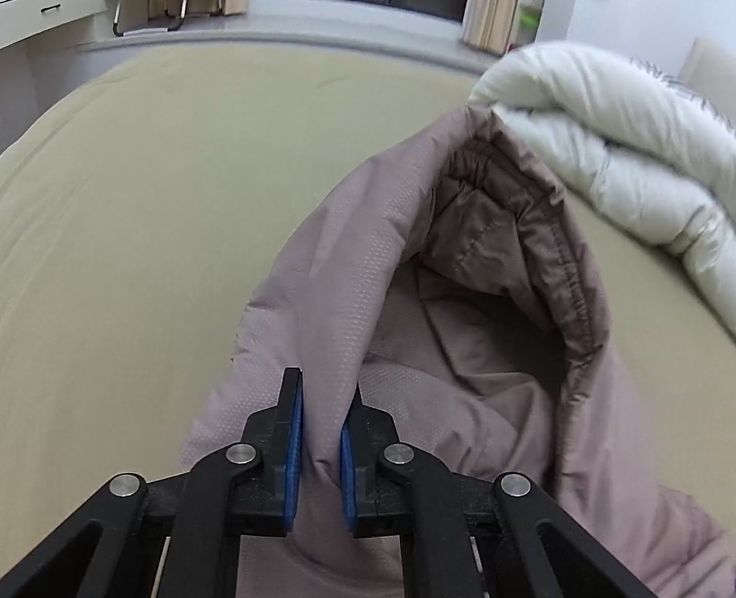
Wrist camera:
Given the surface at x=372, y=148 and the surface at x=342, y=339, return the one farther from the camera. The surface at x=372, y=148
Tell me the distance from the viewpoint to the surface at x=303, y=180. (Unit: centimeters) 38.8 cm
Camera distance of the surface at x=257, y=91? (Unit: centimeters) 57.2 cm
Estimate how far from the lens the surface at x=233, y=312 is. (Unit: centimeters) 25.5 cm
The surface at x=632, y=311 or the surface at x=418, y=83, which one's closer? The surface at x=632, y=311
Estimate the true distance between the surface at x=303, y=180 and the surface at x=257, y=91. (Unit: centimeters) 32.0 cm
